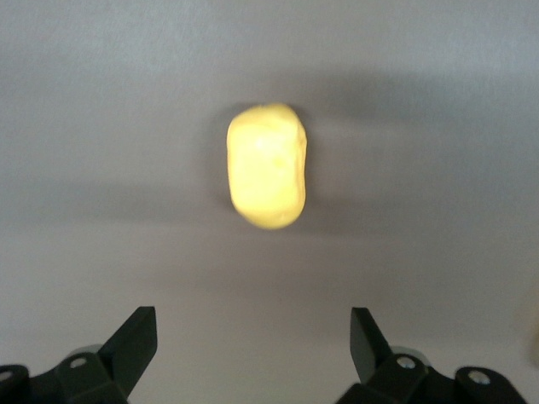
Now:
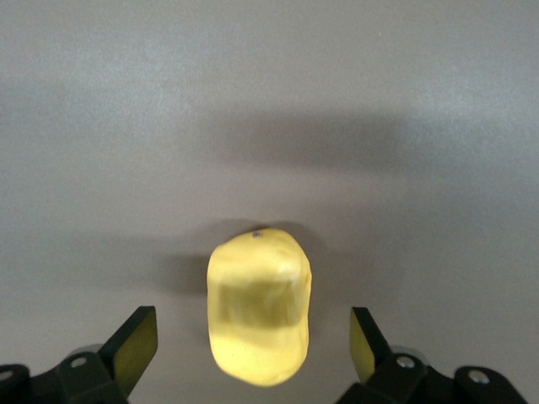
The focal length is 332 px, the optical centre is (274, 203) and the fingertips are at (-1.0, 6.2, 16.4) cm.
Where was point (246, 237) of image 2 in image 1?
[255, 107]
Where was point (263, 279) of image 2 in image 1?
[269, 135]
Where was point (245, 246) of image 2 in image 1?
[255, 112]
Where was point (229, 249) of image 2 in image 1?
[244, 115]
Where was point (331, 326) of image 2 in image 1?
[325, 191]
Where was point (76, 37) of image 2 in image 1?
out of view
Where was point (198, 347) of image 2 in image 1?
[219, 212]
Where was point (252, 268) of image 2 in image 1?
[260, 128]
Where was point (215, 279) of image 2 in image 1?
[233, 137]
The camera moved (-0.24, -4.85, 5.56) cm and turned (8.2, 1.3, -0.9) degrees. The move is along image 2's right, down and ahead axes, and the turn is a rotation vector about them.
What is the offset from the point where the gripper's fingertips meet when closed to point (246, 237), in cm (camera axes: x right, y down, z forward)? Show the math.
In image 1: (255, 107)
Lens distortion: small
Without the rotation = (255, 107) rotated by (-8.2, -1.3, 0.9) degrees = (249, 156)
Disparity in y = 156 - 237 = -81 px
Pixels from centre = 156 - 203 = -47 px
Depth = (focal length * move down - pixels from centre * move ahead) / disparity = (332 * (-4.85) - (-47) * 5.56) / (-81) = (-1610.2 - (-261.32)) / (-81) = -1348.88 / (-81) = 16.7 cm
Right of the camera = (x - centre x) * depth / focal length = (246 - 274) * 16.7 / 332 = -1.4 cm
Down from the camera = (y - centre y) * depth / focal length = (237 - 203) * 16.7 / 332 = 1.7 cm
Offset = (right, down, depth) - fingertips = (-1.4, 1.7, 16.7) - (-1.0, 6.2, 16.4) = (-0.4, -4.5, 0.3) cm
If I closed now, would that point be between the fingertips? no
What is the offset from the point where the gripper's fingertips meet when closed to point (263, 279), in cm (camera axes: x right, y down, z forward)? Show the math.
In image 1: (269, 135)
Lens distortion: small
Without the rotation = (269, 135) rotated by (-8.2, -1.3, 0.9) degrees = (262, 183)
Disparity in y = 183 - 279 = -96 px
Pixels from centre = 183 - 203 = -20 px
Depth = (focal length * move down - pixels from centre * move ahead) / disparity = (332 * (-4.85) - (-20) * 5.56) / (-96) = (-1610.2 - (-111.2)) / (-96) = -1499 / (-96) = 15.6 cm
Right of the camera = (x - centre x) * depth / focal length = (263 - 274) * 15.6 / 332 = -0.5 cm
Down from the camera = (y - centre y) * depth / focal length = (279 - 203) * 15.6 / 332 = 3.6 cm
Offset = (right, down, depth) - fingertips = (-0.5, 3.6, 15.6) - (-1.0, 6.2, 16.4) = (0.5, -2.6, -0.8) cm
If I closed now, would that point be between the fingertips? no
